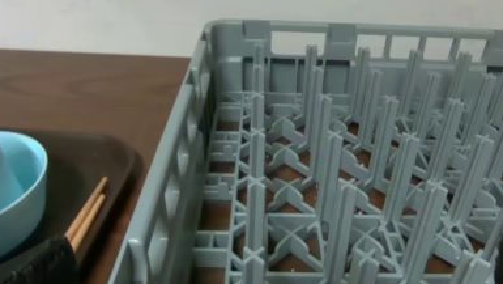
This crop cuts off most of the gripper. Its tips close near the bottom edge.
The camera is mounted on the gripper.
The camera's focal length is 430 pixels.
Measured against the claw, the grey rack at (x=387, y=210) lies right.
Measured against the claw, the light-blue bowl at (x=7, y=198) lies left.
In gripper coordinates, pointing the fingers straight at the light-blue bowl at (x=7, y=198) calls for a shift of 18.8 centimetres left and 10.0 centimetres down.
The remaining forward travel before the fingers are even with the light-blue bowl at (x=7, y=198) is 16.8 centimetres.
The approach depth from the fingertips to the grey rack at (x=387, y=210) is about 19.6 centimetres.
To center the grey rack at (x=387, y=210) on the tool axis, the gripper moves 8.4 centimetres right and 12.9 centimetres down.
